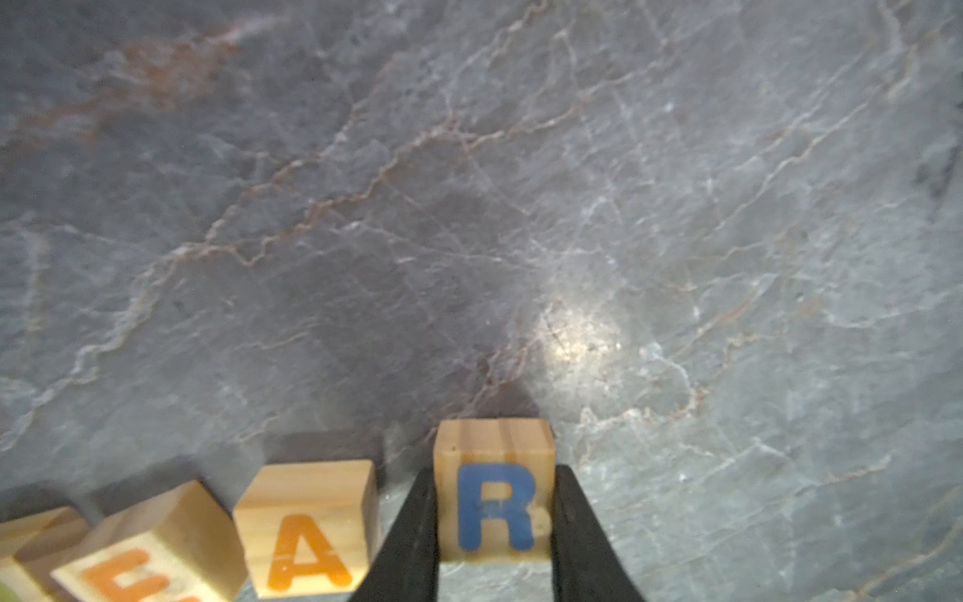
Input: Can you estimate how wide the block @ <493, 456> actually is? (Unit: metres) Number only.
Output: 0.028
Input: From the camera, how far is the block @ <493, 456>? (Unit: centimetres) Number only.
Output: 7.9
